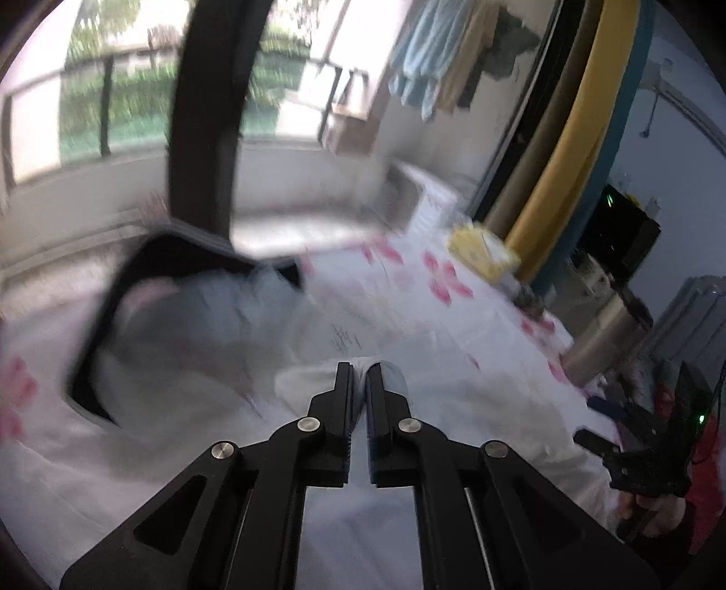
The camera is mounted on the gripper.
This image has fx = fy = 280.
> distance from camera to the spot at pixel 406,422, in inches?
roughly 3.0 inches
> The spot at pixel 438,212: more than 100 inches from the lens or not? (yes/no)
no
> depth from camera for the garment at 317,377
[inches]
roughly 5.1 inches
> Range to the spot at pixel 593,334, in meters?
roughly 0.300 meters
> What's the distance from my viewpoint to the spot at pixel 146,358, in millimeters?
roughly 188 millimeters
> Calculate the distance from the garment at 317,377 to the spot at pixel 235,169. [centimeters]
roughly 33.2 centimeters
